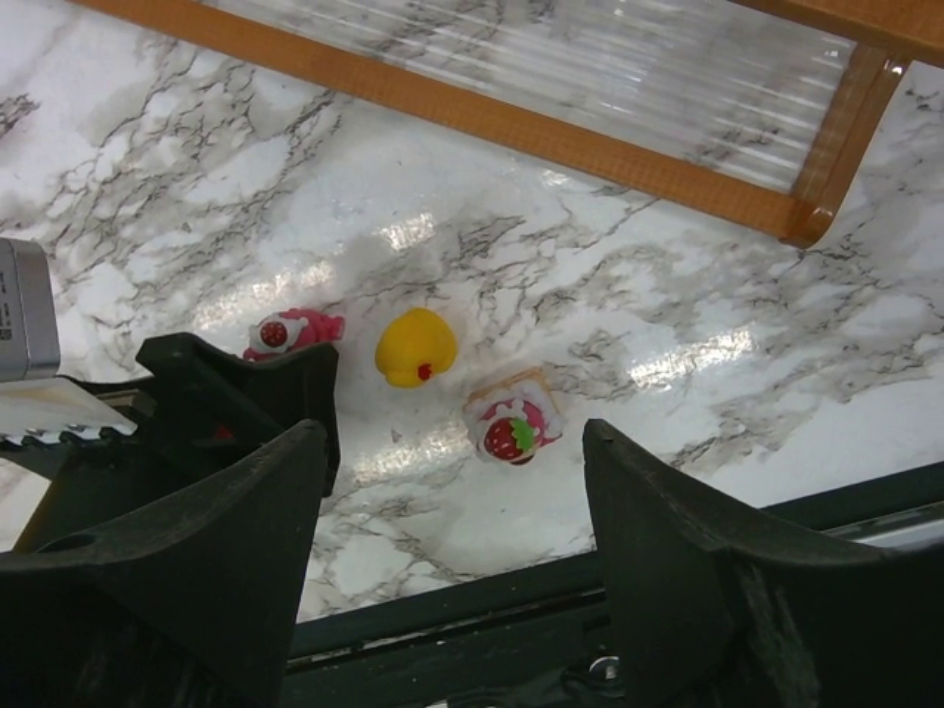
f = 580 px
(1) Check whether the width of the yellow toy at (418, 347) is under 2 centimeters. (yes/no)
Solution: no
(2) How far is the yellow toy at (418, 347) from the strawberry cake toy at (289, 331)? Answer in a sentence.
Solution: The straight-line distance between the yellow toy at (418, 347) and the strawberry cake toy at (289, 331) is 6.8 centimeters.
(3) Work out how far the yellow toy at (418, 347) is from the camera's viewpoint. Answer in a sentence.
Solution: Seen from the camera, the yellow toy at (418, 347) lies at a depth of 30.1 centimeters.
